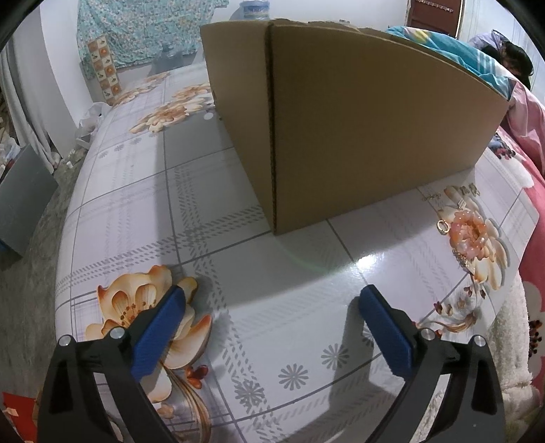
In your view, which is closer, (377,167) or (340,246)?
(377,167)

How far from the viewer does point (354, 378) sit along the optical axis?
0.282 feet

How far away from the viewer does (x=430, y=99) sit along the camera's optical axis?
7.4 cm

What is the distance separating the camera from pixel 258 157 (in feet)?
0.35

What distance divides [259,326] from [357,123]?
4.30 inches

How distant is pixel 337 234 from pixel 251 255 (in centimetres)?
5.7

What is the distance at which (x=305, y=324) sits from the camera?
0.346 ft

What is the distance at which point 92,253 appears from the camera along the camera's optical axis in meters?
0.12

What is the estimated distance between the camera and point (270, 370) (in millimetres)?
91

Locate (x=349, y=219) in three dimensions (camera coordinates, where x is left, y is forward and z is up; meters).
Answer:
(-0.054, 0.144, 0.002)

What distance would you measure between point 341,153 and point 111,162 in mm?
239

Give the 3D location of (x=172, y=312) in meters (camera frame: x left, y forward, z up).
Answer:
(0.048, 0.088, -0.043)

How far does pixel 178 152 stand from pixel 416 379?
0.764 feet

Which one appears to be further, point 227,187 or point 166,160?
point 166,160

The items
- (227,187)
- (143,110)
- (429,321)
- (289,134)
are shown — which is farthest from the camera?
(143,110)

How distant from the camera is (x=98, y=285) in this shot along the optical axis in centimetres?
11.0

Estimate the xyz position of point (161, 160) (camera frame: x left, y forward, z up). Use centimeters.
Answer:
(10.8, 18.4, 6.0)

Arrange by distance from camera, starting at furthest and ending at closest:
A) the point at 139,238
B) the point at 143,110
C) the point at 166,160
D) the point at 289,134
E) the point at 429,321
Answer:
the point at 143,110 > the point at 166,160 > the point at 139,238 > the point at 429,321 > the point at 289,134

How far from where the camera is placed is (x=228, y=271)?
123mm

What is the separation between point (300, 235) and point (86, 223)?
0.609 feet

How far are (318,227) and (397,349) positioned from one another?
0.09 meters

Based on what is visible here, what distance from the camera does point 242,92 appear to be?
0.09 metres

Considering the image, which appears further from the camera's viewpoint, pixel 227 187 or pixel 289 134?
pixel 227 187
